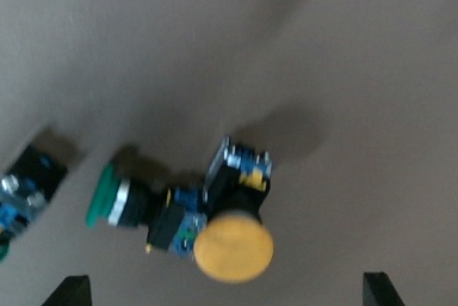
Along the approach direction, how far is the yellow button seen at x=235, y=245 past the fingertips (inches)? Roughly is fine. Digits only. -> 2
